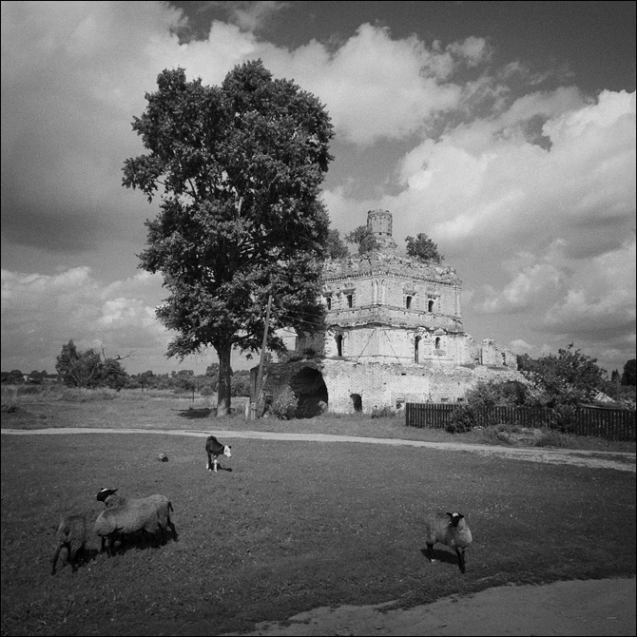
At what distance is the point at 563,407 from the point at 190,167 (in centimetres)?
2425

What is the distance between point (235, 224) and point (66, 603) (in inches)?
919

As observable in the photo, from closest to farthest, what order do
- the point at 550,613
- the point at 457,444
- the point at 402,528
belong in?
the point at 550,613 → the point at 402,528 → the point at 457,444

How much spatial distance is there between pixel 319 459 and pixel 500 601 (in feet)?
32.5

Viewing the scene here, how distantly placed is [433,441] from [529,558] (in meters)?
16.0

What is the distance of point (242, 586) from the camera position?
6.32m

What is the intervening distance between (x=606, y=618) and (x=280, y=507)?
5911 mm

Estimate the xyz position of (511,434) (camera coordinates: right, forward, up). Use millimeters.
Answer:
(7309, 18844, -4400)

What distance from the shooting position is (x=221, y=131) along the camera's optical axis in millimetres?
28109

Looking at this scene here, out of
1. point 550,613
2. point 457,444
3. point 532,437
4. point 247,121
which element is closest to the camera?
point 550,613

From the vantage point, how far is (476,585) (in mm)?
6254

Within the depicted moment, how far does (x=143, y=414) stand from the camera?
30484 millimetres

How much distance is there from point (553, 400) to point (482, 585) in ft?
25.0

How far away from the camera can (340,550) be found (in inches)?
289

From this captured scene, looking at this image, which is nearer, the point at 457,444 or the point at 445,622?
the point at 445,622

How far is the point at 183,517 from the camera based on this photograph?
331 inches

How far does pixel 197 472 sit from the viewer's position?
40.7 feet

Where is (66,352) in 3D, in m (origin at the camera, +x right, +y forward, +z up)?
(-4.23, 8.35, -0.57)

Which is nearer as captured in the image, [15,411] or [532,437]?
[15,411]

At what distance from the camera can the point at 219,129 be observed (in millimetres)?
28172

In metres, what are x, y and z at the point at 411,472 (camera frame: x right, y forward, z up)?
(2.41, 12.98, -4.00)

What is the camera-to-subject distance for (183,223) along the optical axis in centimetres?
2936
